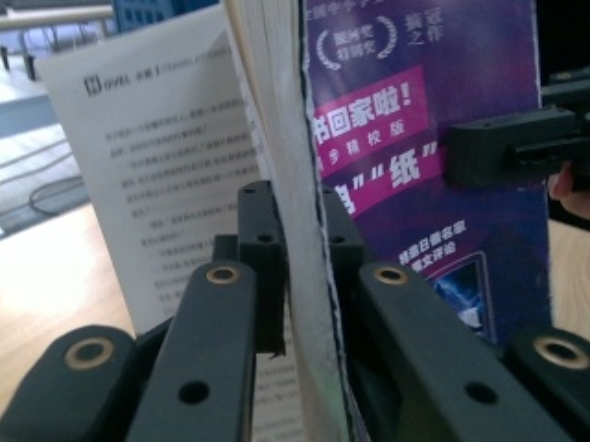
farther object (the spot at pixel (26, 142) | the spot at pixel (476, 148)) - The spot at pixel (26, 142)
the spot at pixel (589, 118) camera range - 6.1 inches
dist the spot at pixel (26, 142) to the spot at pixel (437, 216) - 96.0 inches
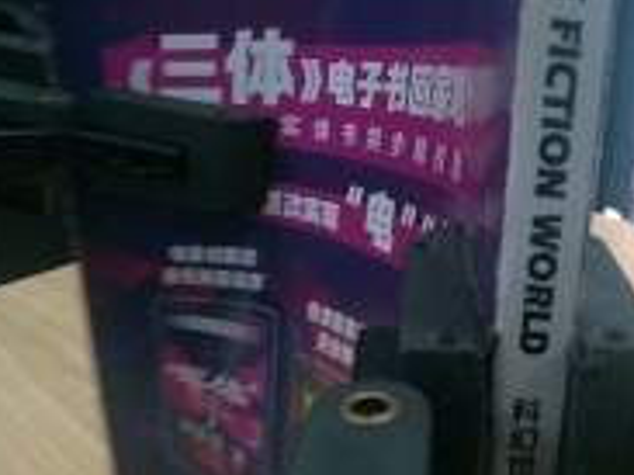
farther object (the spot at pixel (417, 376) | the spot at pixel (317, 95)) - The spot at pixel (317, 95)
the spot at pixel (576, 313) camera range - 2.8 inches
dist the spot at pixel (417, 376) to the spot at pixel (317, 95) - 4.2 inches
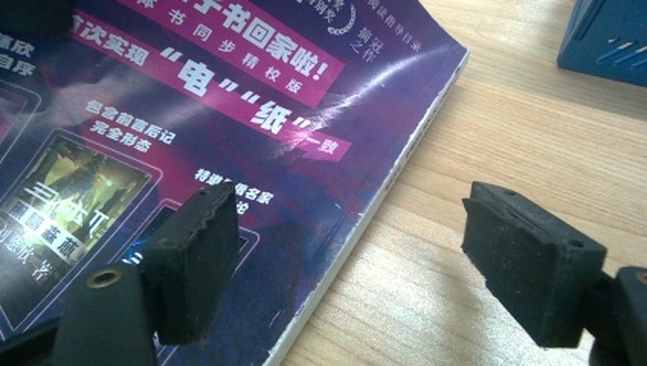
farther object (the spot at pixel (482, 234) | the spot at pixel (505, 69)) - The spot at pixel (505, 69)
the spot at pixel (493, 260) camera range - 3.0 inches
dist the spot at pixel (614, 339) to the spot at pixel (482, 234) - 1.2 inches
